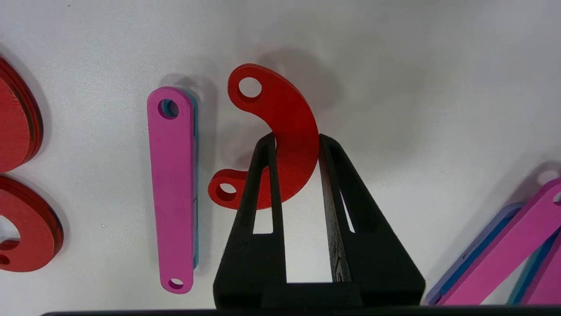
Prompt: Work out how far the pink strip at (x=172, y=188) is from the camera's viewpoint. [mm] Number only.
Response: 144

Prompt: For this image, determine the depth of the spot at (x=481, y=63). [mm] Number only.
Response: 120

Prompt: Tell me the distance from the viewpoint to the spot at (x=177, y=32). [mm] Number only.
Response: 122

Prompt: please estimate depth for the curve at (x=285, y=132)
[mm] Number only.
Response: 121

